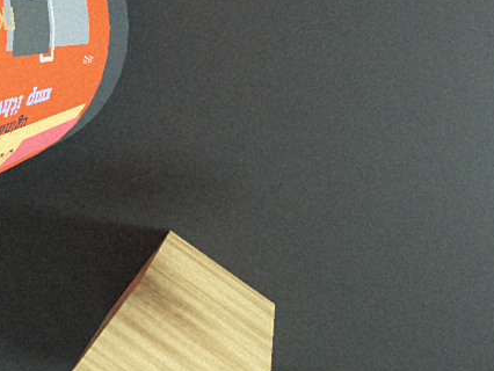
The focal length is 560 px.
The distance from the camera to the block at (x=179, y=335) comes out to 120 mm.
The axial distance from the jaws to the spot at pixel (x=346, y=107) is 46 mm.
The block at (x=179, y=335) lies to the gripper's left.
The end effector points straight at the spot at pixel (x=346, y=107) after shifting 23 mm to the right and 17 mm up.
On the wrist cam picture, the block at (x=179, y=335) is away from where the fingers aim, vertically, by 18 mm down.
